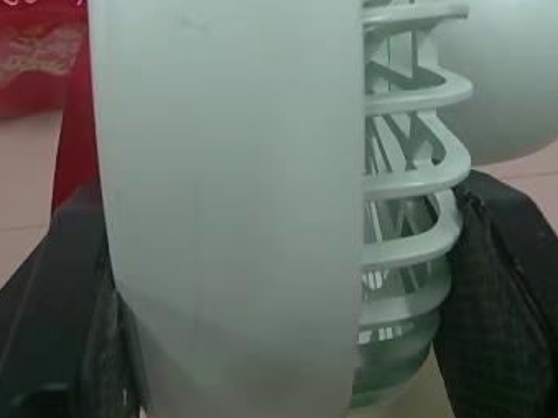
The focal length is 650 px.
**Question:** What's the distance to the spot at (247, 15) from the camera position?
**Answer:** 5.9 cm

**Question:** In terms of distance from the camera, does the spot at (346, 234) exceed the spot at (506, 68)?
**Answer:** no

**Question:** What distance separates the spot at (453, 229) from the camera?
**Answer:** 7.7 cm

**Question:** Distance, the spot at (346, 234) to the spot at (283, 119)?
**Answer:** 1.3 cm

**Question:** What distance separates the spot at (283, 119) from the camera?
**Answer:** 6.1 cm

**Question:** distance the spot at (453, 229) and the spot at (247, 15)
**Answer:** 3.6 cm

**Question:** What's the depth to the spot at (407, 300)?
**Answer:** 7.8 cm

